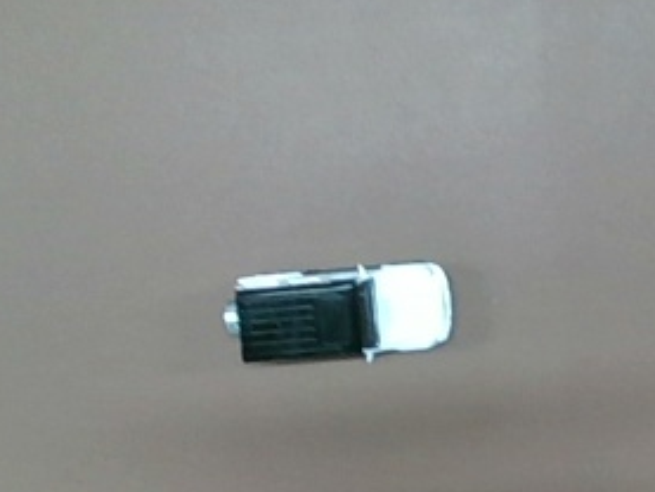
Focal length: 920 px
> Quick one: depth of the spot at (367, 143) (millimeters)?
559 millimetres or so.
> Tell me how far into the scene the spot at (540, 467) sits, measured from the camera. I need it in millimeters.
Roughly 555 millimetres.
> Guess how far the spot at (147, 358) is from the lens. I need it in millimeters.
Approximately 584 millimetres.
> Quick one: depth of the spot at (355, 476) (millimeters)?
Close to 571 millimetres.
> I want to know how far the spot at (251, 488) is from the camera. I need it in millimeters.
The depth is 580 millimetres.
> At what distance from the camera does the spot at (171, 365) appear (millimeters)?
I'd say 583 millimetres.
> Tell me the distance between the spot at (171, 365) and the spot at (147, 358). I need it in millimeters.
roughly 16 millimetres
